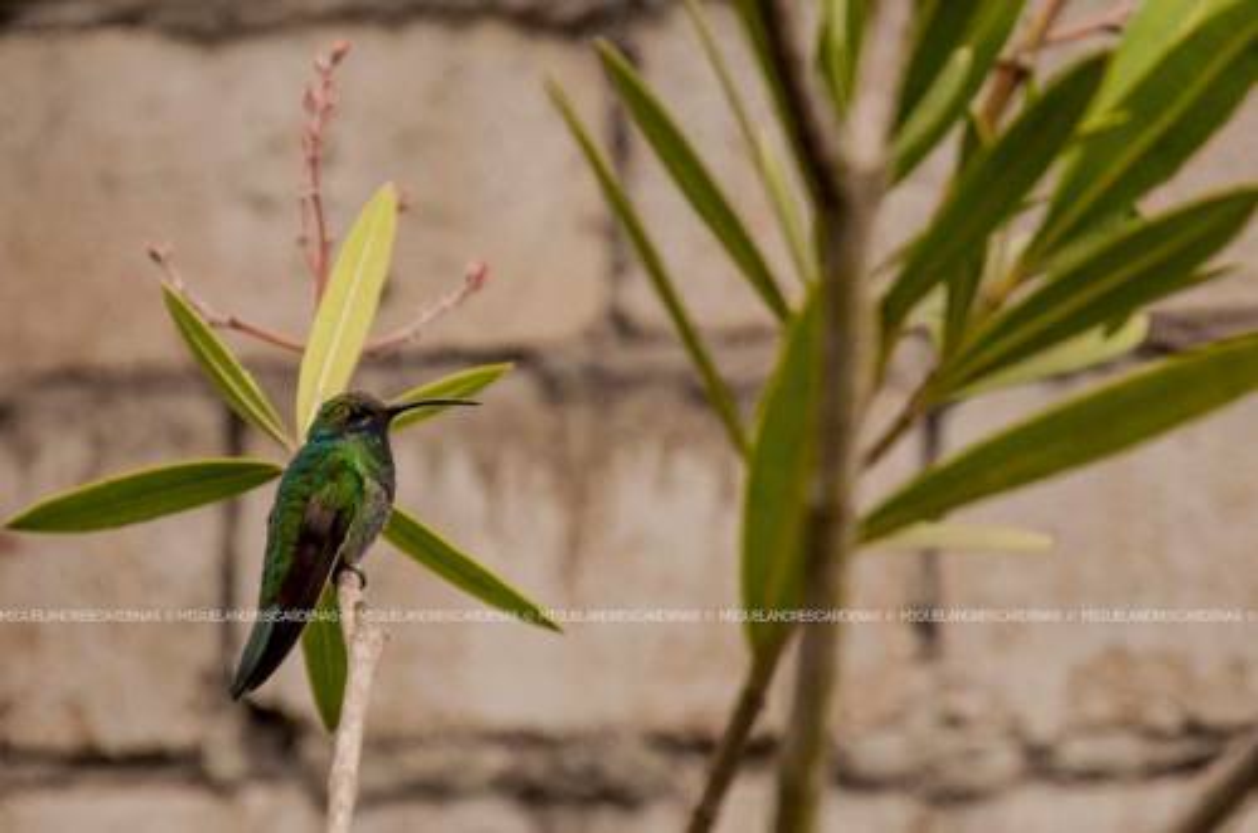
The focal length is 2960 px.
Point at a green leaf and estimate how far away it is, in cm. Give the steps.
Pixel: (655, 273)
Opposite edges: (554, 84), (745, 451)
Span in the image = sqrt((745 - 554)^2 + (451 - 84)^2) = 414 px
True span ≈ 10.2 cm
Depth = focal length * true span / span in the image = 2960 * 10.2 / 414 = 72.9 cm
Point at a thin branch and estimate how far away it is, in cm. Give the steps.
Pixel: (313, 164)
Opposite edges: (315, 303), (333, 44)
Span in the image = sqrt((333 - 315)^2 + (303 - 44)^2) = 260 px
True span ≈ 7.9 cm
Depth = focal length * true span / span in the image = 2960 * 7.9 / 260 = 89.9 cm
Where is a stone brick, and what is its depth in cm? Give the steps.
Pixel: (577, 554)
Opposite edges: (250, 559), (904, 575)
Span in the image = sqrt((904 - 250)^2 + (575 - 559)^2) = 654 px
True span ≈ 37.3 cm
Depth = focal length * true span / span in the image = 2960 * 37.3 / 654 = 168.8 cm
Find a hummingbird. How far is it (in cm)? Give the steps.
Pixel: (323, 522)
Opposite edges: (237, 698), (378, 401)
Span in the image = sqrt((378 - 237)^2 + (698 - 401)^2) = 329 px
True span ≈ 9.0 cm
Depth = focal length * true span / span in the image = 2960 * 9.0 / 329 = 81.0 cm
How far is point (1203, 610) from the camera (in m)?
1.659
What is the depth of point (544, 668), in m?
1.669
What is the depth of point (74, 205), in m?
1.755
